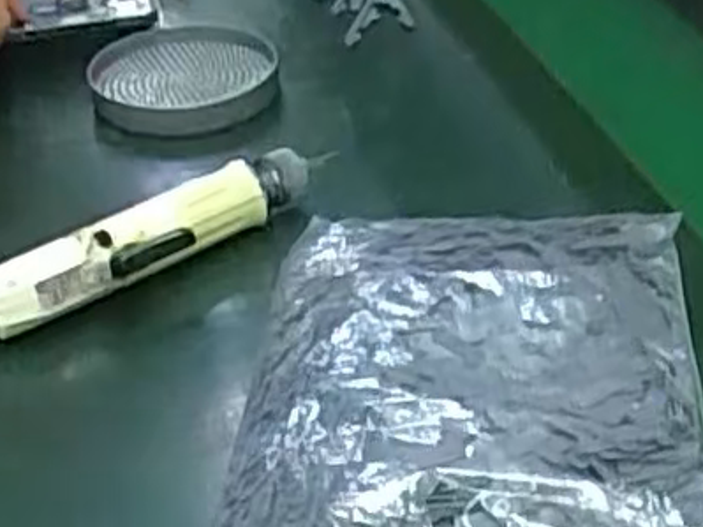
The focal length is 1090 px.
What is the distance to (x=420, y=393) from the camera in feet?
1.396

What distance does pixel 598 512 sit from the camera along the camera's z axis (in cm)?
37.3

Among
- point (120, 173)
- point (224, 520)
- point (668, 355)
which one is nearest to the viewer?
point (224, 520)

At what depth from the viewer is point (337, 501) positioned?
375 millimetres

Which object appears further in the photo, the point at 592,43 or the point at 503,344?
the point at 592,43

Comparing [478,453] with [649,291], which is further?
[649,291]

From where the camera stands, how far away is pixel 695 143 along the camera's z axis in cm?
64.4

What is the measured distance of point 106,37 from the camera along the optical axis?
73.1 cm

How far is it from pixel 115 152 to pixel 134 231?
16.0 cm

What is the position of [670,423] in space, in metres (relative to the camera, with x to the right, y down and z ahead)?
(0.122, 0.061, 0.407)

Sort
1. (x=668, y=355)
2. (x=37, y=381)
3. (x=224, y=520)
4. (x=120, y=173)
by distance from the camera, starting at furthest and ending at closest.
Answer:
1. (x=120, y=173)
2. (x=37, y=381)
3. (x=668, y=355)
4. (x=224, y=520)

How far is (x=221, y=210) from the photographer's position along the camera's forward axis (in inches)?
21.16

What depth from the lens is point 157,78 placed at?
0.701 m

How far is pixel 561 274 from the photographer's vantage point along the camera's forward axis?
0.473 m

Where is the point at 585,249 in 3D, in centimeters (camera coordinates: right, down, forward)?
(10.7, -0.6, 49.3)

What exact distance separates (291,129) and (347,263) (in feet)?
0.618

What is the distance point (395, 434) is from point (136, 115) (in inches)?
12.85

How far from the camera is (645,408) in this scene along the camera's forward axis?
1.339 ft

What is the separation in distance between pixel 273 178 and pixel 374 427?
19.1 cm

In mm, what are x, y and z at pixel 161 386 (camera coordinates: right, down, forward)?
(-81, 53, 469)

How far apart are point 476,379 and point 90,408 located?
0.541ft

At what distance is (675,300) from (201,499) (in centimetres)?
22.3

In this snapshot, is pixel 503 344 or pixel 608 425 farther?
pixel 503 344
